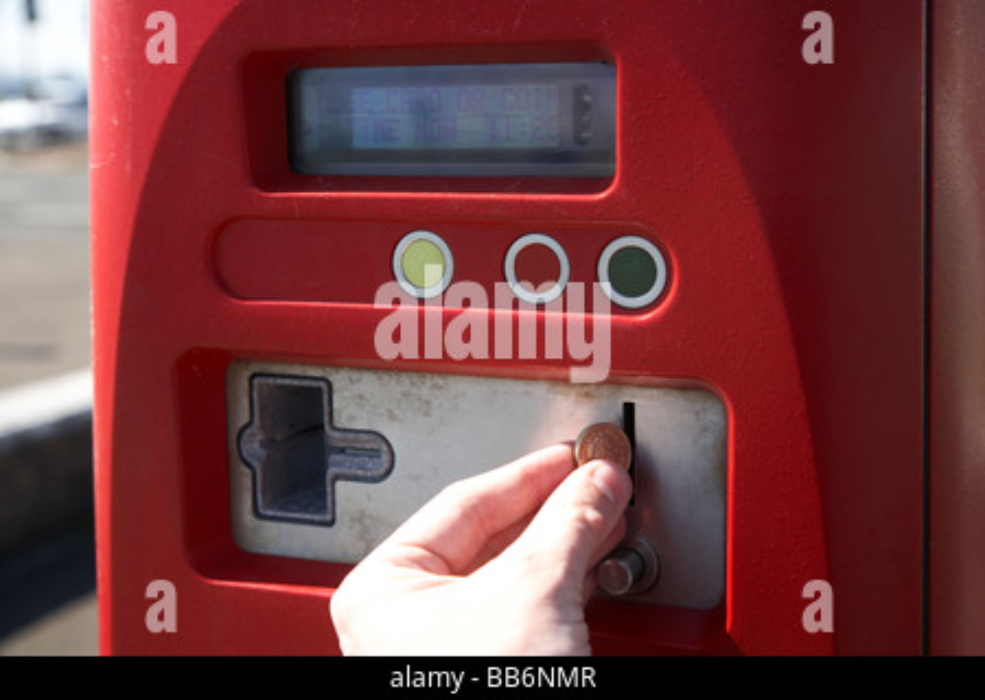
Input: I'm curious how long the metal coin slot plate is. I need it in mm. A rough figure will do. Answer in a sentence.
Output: I make the metal coin slot plate about 192 mm.
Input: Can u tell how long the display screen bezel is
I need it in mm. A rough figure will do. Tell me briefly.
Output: Somewhere around 125 mm.
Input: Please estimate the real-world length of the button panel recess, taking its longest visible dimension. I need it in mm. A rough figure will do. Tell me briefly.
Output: Estimated 172 mm.
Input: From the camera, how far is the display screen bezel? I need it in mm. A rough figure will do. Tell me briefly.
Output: Approximately 791 mm.
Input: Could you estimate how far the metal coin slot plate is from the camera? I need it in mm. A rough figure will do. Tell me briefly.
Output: Roughly 781 mm from the viewpoint.
